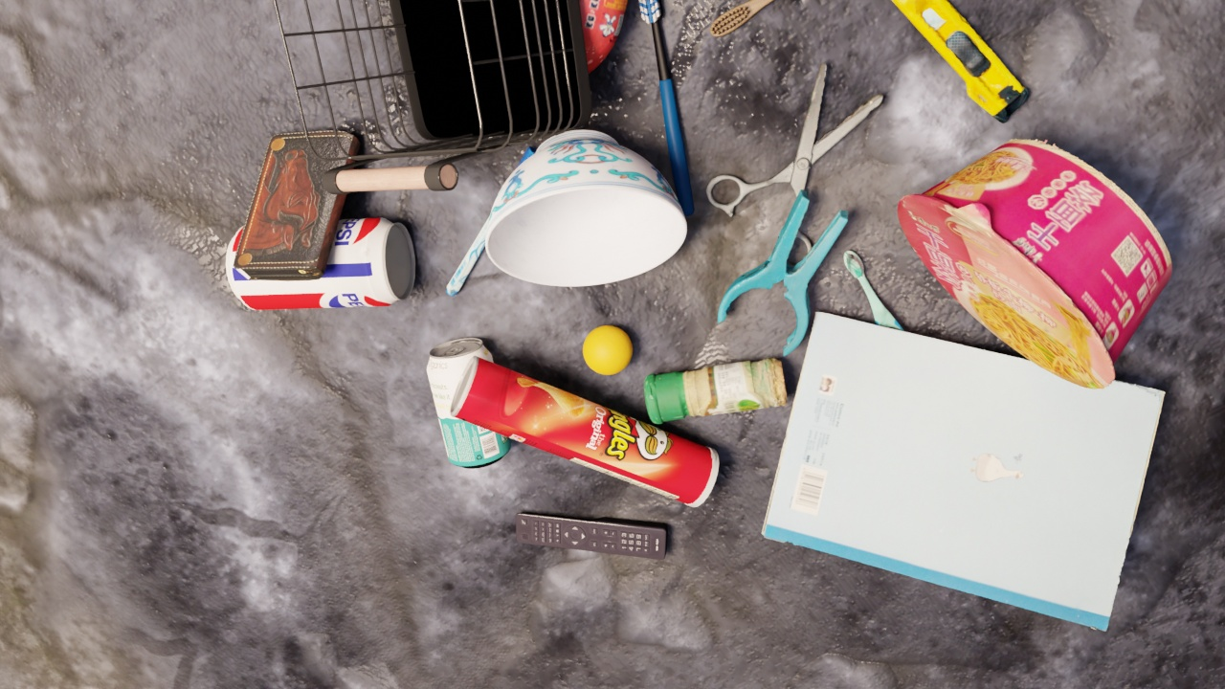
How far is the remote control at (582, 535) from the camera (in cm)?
78.5
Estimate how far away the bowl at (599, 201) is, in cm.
64.1
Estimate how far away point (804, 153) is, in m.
0.649
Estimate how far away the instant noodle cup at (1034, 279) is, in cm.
58.1
